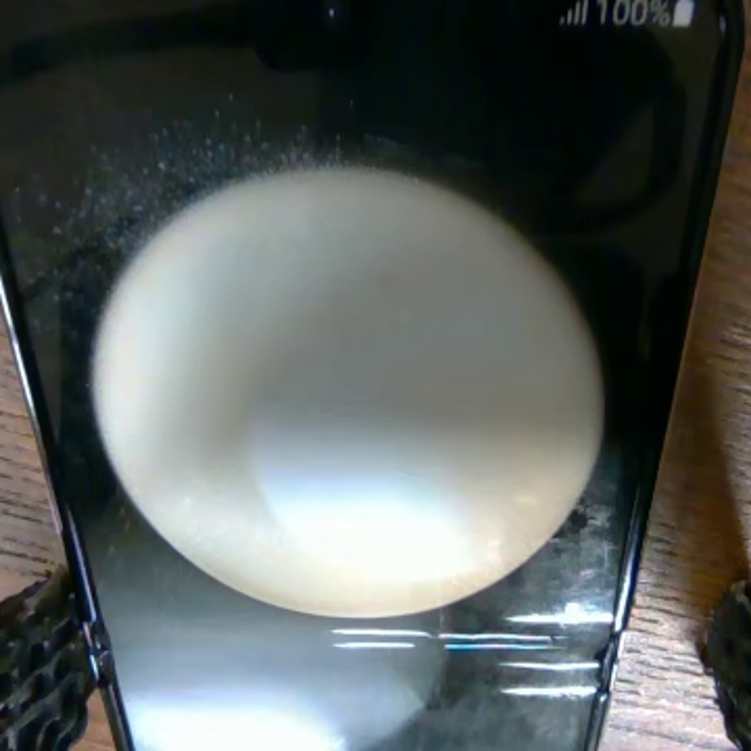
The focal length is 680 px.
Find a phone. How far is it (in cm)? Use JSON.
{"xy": [541, 103], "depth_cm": 6.6}
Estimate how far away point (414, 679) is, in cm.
9.8
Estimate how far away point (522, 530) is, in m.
0.09
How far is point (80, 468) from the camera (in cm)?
8.4
